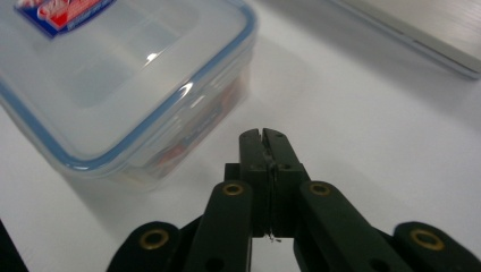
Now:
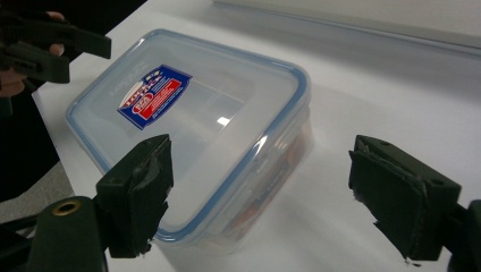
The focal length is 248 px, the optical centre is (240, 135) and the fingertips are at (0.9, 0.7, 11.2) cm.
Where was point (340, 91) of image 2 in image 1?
[283, 45]
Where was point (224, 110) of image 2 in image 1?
[154, 40]
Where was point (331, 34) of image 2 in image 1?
out of view
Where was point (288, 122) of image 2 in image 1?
[229, 62]
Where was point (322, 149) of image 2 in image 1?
[257, 99]
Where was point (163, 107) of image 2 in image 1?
[84, 16]
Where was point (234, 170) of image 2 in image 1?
[165, 101]
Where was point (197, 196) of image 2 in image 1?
[120, 125]
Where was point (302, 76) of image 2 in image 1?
[251, 16]
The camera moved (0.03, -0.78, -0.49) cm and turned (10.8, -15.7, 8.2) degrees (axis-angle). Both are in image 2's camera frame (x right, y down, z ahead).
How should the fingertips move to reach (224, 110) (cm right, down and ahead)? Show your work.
In image 1: (154, 40)
Lens distortion: small
Without the rotation = (154, 40) rotated by (-10.8, 15.7, -8.2) degrees = (219, 102)
Parallax in y = 102 - 110 = -8 px, too small to triangulate
Depth: about 14.6 cm
Right of the camera = (x - centre x) * depth / focal length = (224 - 240) * 14.6 / 248 = -0.9 cm
Down from the camera = (y - centre y) * depth / focal length = (110 - 135) * 14.6 / 248 = -1.5 cm
Offset = (right, down, depth) - fingertips = (-0.9, -1.5, 14.6) - (0.9, 0.7, 11.2) = (-1.8, -2.2, 3.4) cm
Would closing now pinch that exact spot? no
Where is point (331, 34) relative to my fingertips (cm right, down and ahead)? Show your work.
In image 1: out of view, so can't triangulate
Depth: about 25.0 cm
Right of the camera: about 9.3 cm
Down from the camera: about -10.3 cm
Offset = (right, down, depth) - fingertips = (9.3, -10.3, 25.0) - (0.9, 0.7, 11.2) = (8.4, -11.0, 13.8) cm
Would closing now pinch that exact spot? no
